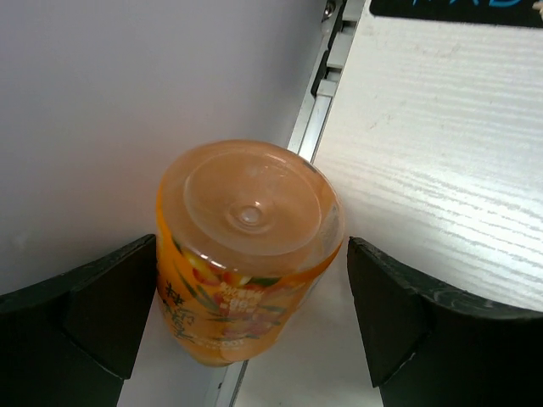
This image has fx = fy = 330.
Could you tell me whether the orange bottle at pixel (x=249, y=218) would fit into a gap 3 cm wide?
No.
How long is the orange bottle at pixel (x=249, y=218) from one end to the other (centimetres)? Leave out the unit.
9.0
